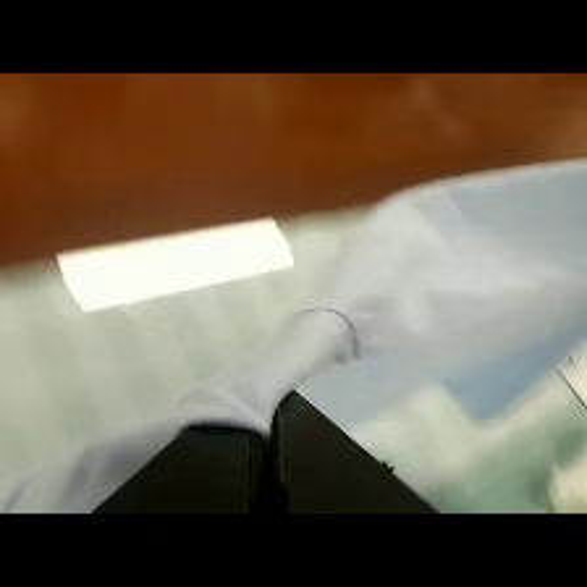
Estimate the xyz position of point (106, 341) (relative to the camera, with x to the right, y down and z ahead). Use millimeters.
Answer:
(-186, 43, 699)

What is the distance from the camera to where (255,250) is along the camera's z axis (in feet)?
2.818

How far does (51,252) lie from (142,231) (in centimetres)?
12.4

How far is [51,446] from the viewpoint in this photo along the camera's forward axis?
62.0 centimetres

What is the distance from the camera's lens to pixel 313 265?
886 millimetres

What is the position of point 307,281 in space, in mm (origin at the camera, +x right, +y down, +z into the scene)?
(47, -30, 865)

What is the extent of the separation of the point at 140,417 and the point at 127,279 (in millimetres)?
176

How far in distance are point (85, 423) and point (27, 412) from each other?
2.24 inches

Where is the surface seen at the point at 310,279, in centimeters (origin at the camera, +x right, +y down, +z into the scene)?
(5.1, -3.4, 87.1)

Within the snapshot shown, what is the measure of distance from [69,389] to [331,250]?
43.1 centimetres

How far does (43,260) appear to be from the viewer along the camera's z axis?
72.3cm

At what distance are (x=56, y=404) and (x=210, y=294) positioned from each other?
0.768ft

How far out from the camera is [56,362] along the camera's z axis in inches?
26.13

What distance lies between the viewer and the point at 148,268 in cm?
77.5

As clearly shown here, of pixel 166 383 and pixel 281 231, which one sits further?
pixel 281 231

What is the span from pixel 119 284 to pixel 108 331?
66 millimetres

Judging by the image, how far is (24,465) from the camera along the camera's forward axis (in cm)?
60.3

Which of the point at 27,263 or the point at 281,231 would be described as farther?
the point at 281,231

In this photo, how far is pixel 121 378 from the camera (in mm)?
685

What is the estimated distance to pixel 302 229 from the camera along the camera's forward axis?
3.017 ft
